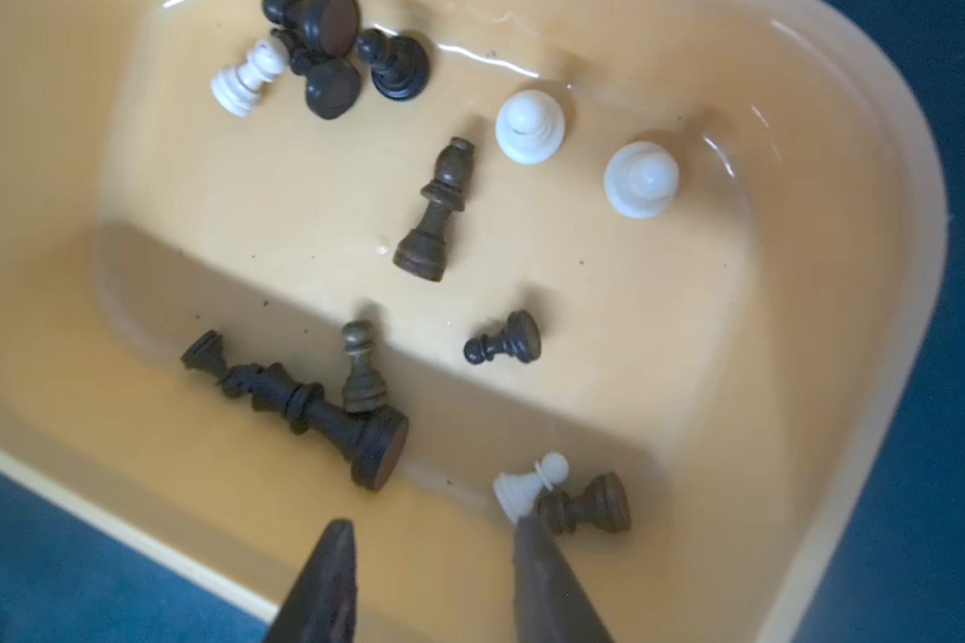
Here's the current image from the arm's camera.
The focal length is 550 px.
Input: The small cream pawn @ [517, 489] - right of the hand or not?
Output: yes
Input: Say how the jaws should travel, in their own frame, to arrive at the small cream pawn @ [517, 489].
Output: 3.2 cm to the right / 5.7 cm down / 6.4 cm forward
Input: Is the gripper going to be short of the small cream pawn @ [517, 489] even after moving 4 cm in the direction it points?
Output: yes
